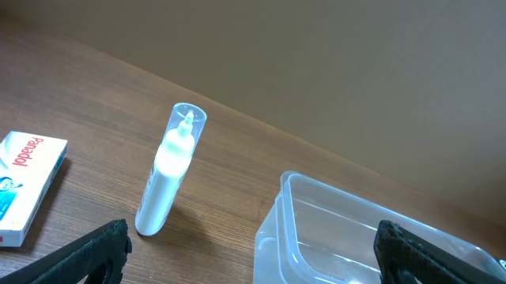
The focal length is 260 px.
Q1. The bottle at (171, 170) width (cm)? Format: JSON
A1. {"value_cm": 2.7}

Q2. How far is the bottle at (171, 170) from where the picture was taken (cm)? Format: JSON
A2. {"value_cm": 21.6}

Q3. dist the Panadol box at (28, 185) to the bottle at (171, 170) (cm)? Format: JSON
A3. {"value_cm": 12.7}

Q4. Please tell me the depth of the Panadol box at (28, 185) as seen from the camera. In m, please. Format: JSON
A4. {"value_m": 0.221}

